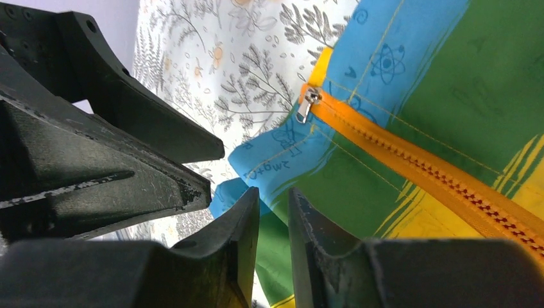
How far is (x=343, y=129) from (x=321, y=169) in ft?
0.084

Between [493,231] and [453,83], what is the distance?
63mm

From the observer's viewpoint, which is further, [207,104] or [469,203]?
[207,104]

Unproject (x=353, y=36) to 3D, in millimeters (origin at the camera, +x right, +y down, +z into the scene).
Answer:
(42, -65, 147)

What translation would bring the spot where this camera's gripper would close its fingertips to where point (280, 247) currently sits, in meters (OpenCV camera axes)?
(0.004, 0.039, 0.027)

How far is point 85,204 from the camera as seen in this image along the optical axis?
12.4 cm

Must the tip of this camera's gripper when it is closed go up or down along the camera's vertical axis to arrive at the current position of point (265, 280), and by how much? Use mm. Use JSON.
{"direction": "down", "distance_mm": 72}

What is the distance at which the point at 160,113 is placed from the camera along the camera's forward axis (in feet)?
0.565

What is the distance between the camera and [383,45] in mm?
136

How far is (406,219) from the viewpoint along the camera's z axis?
0.426ft

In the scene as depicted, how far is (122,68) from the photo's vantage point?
17.4 centimetres

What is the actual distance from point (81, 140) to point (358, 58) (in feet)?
0.443

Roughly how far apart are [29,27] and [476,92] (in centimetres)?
21.0

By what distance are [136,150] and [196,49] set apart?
0.201 metres

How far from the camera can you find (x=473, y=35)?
0.110 m

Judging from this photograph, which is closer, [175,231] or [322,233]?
[322,233]

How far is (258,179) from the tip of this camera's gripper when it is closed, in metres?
0.016

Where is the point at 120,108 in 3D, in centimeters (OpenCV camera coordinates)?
(-9.5, -3.0, 17.0)

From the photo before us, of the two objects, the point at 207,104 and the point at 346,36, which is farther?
the point at 207,104

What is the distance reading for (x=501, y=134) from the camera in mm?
107

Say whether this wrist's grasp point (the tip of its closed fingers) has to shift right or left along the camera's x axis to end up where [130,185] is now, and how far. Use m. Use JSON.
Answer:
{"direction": "left", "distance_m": 0.063}

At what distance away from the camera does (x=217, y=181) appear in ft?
0.898

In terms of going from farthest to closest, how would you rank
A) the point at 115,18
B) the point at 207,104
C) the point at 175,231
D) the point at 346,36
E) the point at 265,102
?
the point at 115,18, the point at 175,231, the point at 207,104, the point at 265,102, the point at 346,36

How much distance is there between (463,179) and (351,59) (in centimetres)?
7.9

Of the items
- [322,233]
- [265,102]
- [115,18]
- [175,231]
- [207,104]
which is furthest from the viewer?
[115,18]

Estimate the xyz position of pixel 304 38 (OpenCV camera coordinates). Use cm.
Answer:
(1.9, -7.7, 18.1)

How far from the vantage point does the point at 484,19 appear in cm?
10.8
